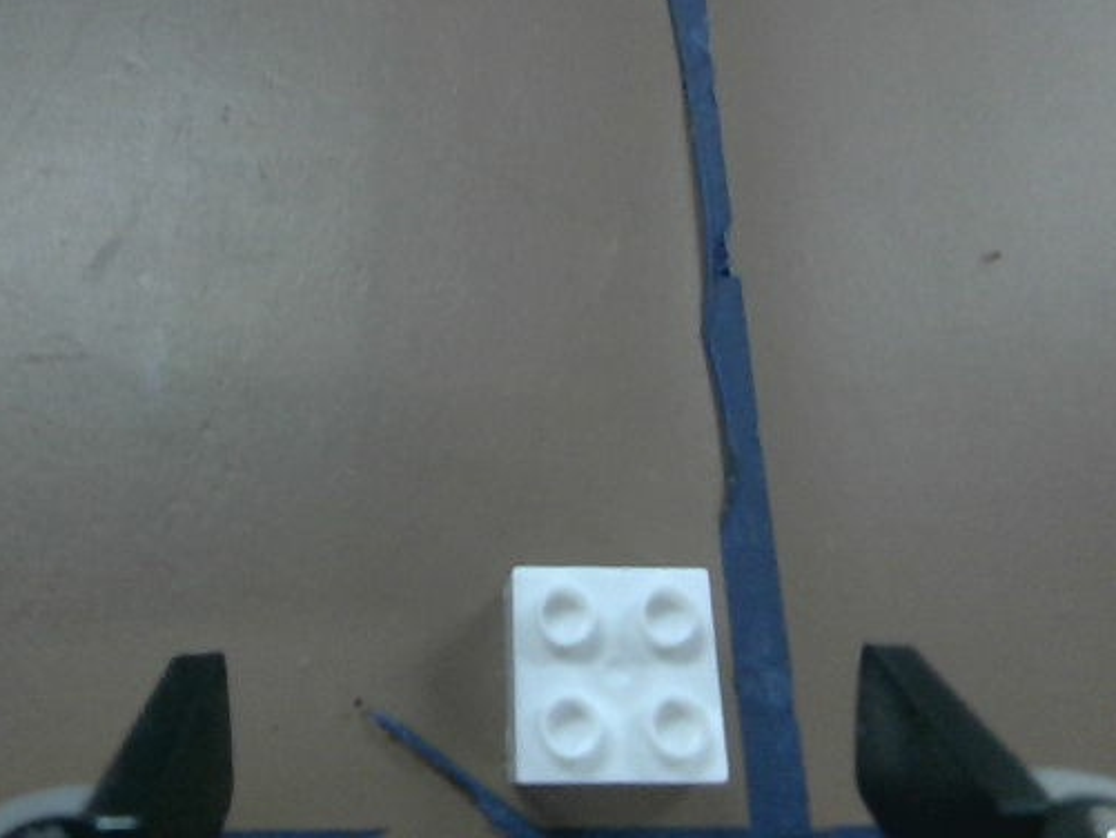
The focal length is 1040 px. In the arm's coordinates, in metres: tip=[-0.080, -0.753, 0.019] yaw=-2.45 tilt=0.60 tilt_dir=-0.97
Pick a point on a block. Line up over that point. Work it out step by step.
Block: at (618, 705)
Where the gripper would land: (537, 676)
Offset right in the picture ≈ 0.012 m
Offset up in the picture ≈ -0.004 m
Picture right, in the arm's axes = (cos(yaw), sin(yaw)) = (cos(-2.45), sin(-2.45)) = (-0.770, -0.638)
Picture up, in the arm's axes = (-sin(yaw), cos(yaw)) = (0.638, -0.770)
Move = offset right × picture right + offset up × picture up = 0.012 × (-0.770, -0.638) + (-0.004) × (0.638, -0.770) = (-0.012, -0.005) m
Target = tip + move = (-0.080, -0.753) + (-0.012, -0.005) = (-0.092, -0.758) m
Distance to move = √((-0.012)² + (-0.005)²) = 0.013 m
Lined up before the move (within 0.02 m)? 0.013 < 0.02, so yes
